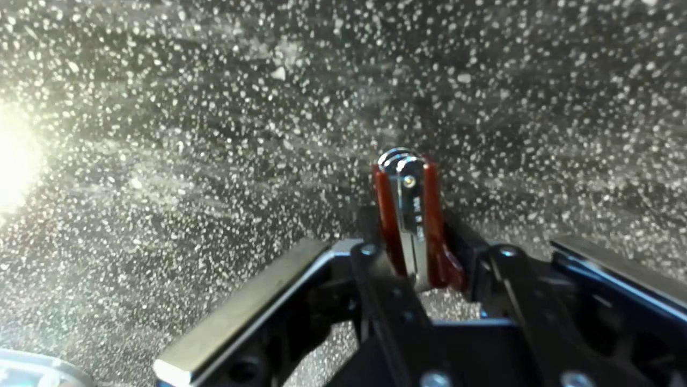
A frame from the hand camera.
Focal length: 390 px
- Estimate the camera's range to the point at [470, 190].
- 17.8 cm.
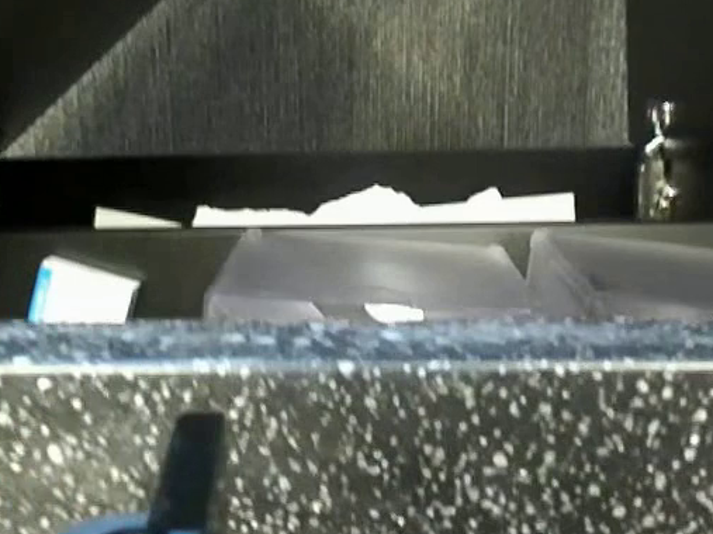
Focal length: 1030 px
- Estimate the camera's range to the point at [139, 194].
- 89.9 cm.
